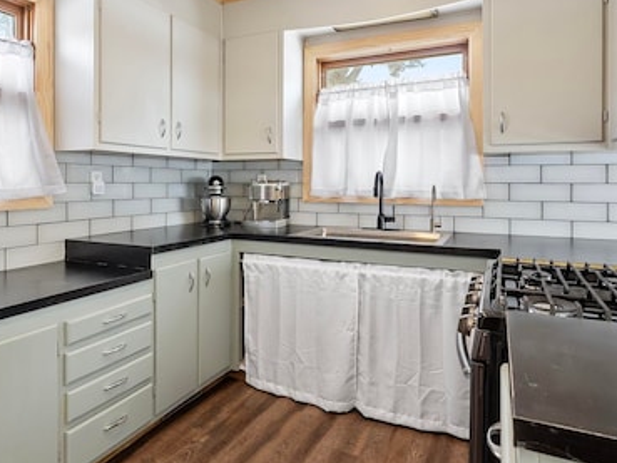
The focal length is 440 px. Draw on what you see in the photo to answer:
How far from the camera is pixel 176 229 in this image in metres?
2.79

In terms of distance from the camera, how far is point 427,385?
2.26m

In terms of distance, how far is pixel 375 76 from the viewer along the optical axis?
111 inches

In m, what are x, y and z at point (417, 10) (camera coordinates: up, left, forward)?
(1.23, -0.60, 2.36)

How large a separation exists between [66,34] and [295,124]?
1.42m

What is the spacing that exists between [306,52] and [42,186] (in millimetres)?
1830

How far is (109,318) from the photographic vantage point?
1.86 meters

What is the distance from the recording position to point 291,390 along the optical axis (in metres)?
2.57

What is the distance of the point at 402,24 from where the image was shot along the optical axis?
2635 mm

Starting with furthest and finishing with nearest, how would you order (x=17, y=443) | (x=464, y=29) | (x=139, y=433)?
(x=464, y=29)
(x=139, y=433)
(x=17, y=443)

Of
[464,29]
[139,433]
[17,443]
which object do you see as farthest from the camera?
[464,29]

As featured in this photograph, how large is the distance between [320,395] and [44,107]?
2.02m

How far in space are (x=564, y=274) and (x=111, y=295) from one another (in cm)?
170

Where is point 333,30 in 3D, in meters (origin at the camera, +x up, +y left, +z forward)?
(1.33, -0.16, 2.81)

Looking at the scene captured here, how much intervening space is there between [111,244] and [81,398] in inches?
26.6

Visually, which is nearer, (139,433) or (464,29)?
(139,433)

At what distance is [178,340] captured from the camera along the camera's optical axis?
2.30 m

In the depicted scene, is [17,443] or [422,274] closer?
[17,443]

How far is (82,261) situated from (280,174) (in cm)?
142

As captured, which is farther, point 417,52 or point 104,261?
point 417,52

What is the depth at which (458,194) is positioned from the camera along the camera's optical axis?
102 inches

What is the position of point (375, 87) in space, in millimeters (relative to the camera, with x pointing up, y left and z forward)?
(930, -424, 2769)

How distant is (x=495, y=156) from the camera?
2.54 metres
